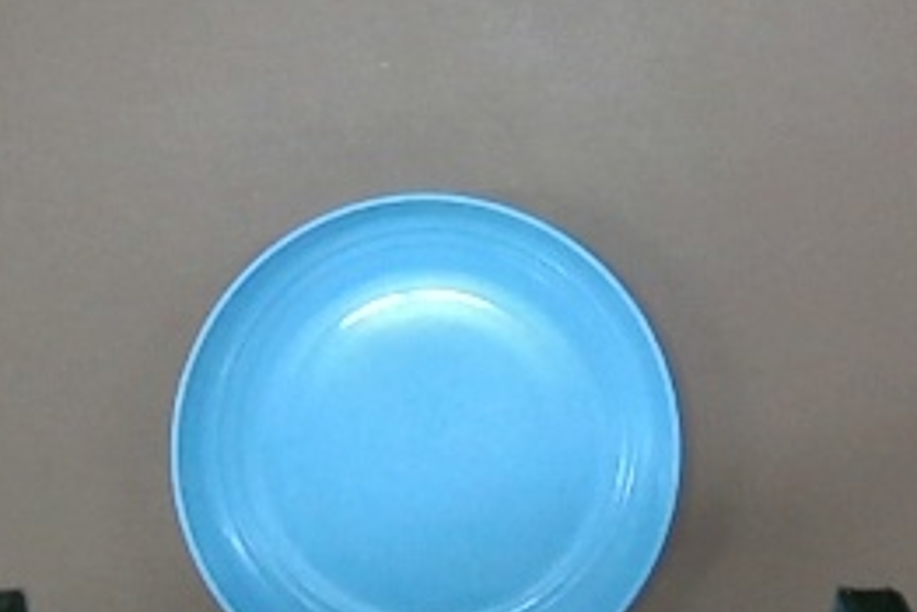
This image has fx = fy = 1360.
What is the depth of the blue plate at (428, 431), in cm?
52.9
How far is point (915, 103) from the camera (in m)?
0.558
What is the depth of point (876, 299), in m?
0.551
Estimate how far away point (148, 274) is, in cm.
55.5
